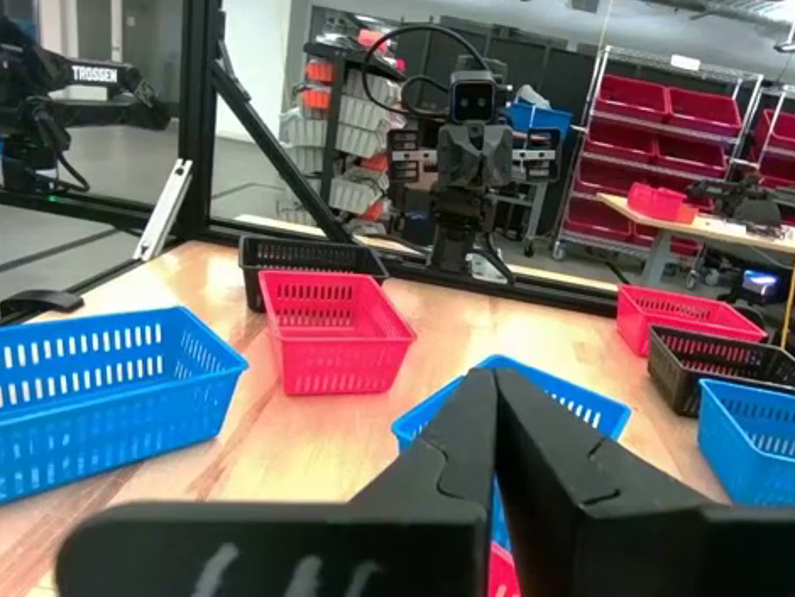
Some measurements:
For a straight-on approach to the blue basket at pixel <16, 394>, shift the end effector 0.284 meters to the left and 0.127 meters down.
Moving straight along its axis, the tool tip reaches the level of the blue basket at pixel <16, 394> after 0.208 meters.
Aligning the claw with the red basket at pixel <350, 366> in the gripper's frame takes 0.081 meters to the left and 0.148 meters down.
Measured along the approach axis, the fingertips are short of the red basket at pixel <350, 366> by 0.287 meters.
